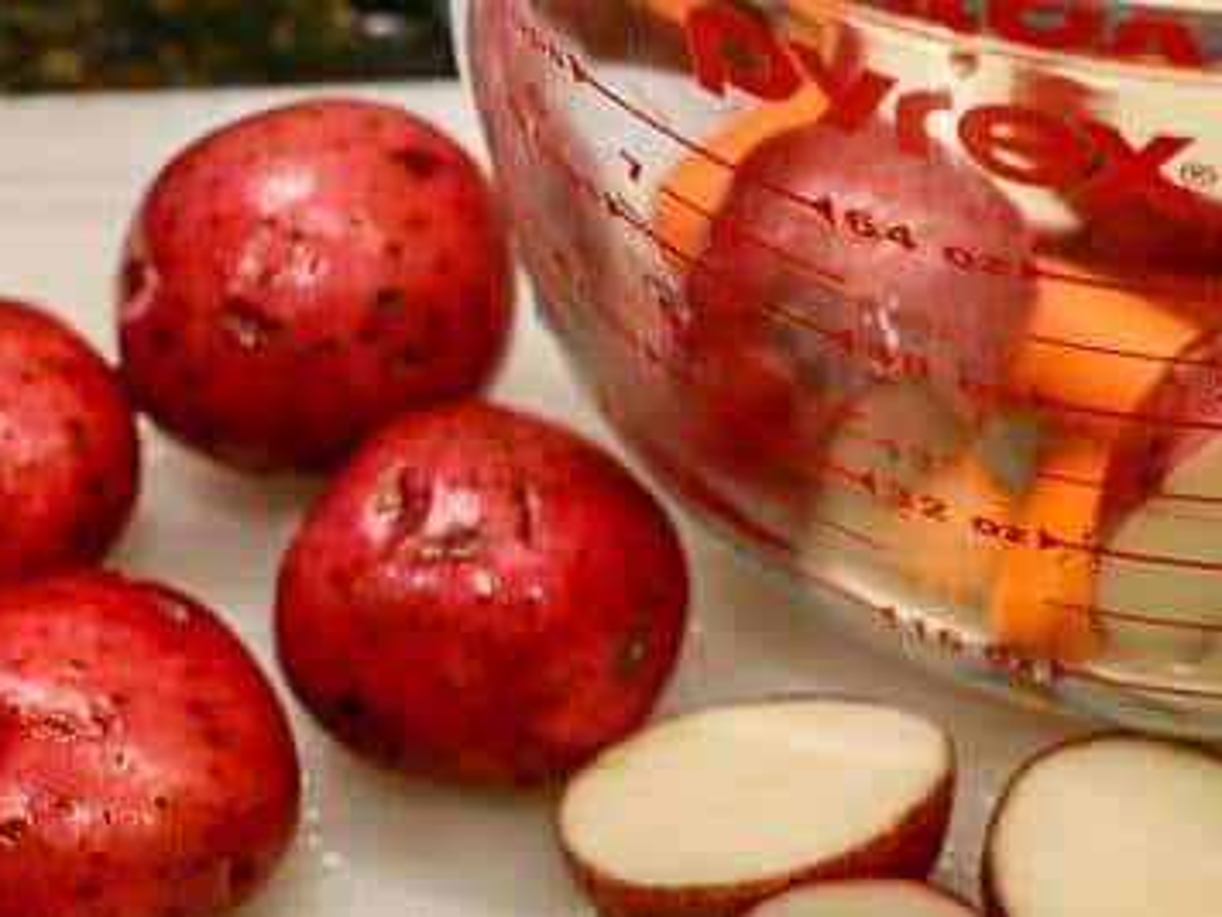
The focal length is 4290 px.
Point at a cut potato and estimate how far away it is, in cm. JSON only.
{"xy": [753, 812], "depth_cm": 59.0}
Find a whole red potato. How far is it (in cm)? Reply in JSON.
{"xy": [77, 771], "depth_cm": 57.2}
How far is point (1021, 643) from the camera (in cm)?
58.9
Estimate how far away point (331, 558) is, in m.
0.600
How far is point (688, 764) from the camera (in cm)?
59.7
